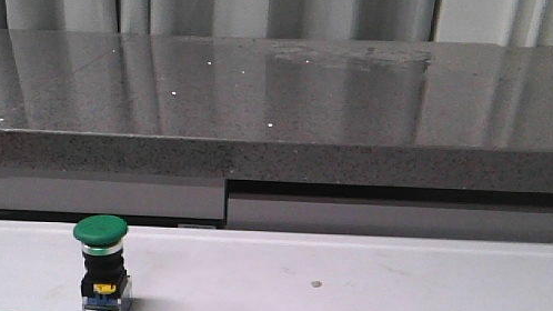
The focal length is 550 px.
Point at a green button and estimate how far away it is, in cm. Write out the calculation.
Pixel: (94, 229)
Edge pixels: (73, 230), (127, 230)
Size in pixels = 127 - 73 = 54 px
True size ≈ 3.7 cm
Distance from the camera = focal length * true size / size in pixels = 550 * 3.7 / 54 = 37.7 cm
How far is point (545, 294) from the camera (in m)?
0.464
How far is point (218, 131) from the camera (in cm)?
52.5
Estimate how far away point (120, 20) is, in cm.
101.8
